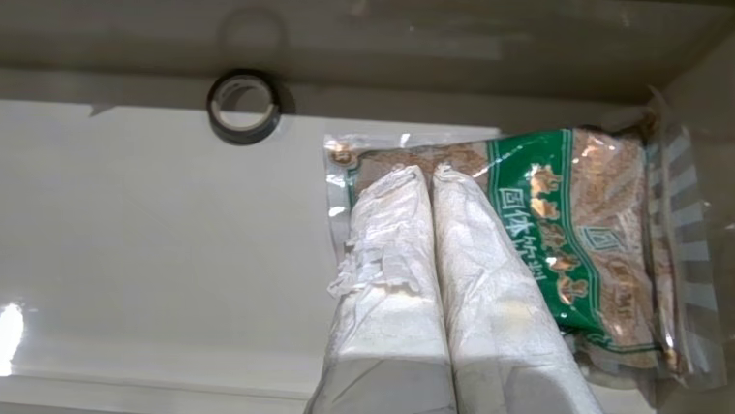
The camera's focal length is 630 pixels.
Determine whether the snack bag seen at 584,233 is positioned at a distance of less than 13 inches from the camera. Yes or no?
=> No
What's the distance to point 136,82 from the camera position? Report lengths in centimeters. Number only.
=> 56
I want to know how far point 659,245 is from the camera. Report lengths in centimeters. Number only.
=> 46
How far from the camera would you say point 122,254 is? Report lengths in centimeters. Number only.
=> 52
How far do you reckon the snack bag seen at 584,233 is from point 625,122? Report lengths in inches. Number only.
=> 4
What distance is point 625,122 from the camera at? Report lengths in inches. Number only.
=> 20
